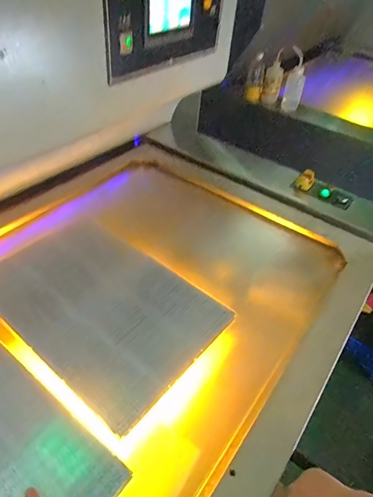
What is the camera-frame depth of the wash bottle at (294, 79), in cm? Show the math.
Opposite edges: (300, 49), (286, 113)
Real span across the view: about 28.7 cm
Span in pixels = sqrt((300 - 286)^2 + (113 - 49)^2) = 66 px
Focal length: about 360 px
Distance from the camera = focal length * real span / span in pixels = 360 * 28.7 / 66 = 156.5 cm
